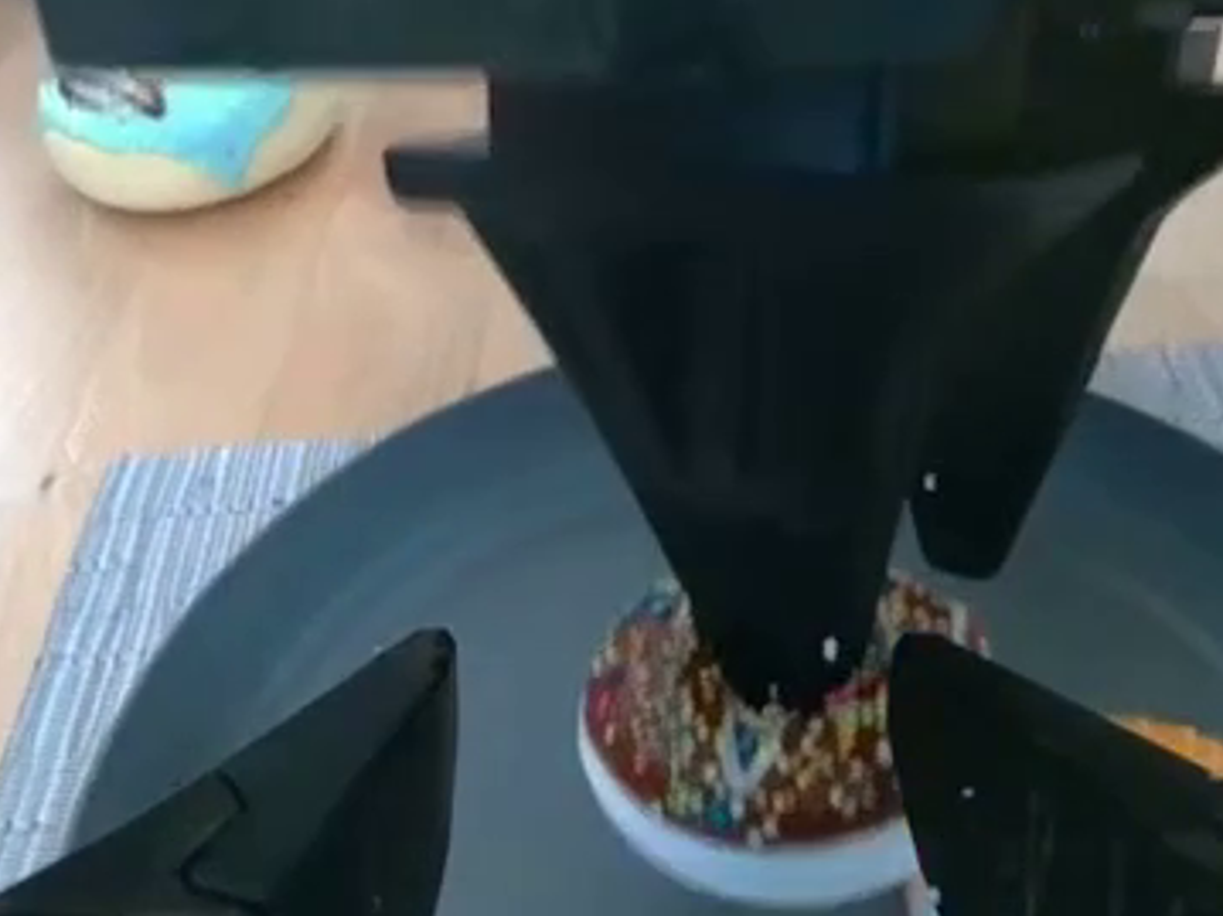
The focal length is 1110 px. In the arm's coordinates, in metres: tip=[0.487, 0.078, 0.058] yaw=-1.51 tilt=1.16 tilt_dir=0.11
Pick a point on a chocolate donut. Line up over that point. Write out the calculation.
Chocolate donut: pixel (751, 750)
Spot straight below the gripper: (674, 721)
Offset right in the image ≈ 0.008 m
Offset up in the image ≈ 0.004 m
Image right, in the arm's axes = (cos(yaw), sin(yaw)) = (cos(-1.51), sin(-1.51)) = (0.061, -0.998)
Image up, in the arm's axes = (-sin(yaw), cos(yaw)) = (0.998, 0.061)
Move = offset right * image right + offset up * image up = 0.008 * (0.061, -0.998) + 0.004 * (0.998, 0.061) = (0.004, -0.008) m
Goal = tip + move = (0.487, 0.078) + (0.004, -0.008) = (0.491, 0.070) m
Distance to move = sqrt(0.004^2 + (-0.008)^2) = 0.009 m
Lined up before the move (within 0.02 m)? 0.009 < 0.02, so yes
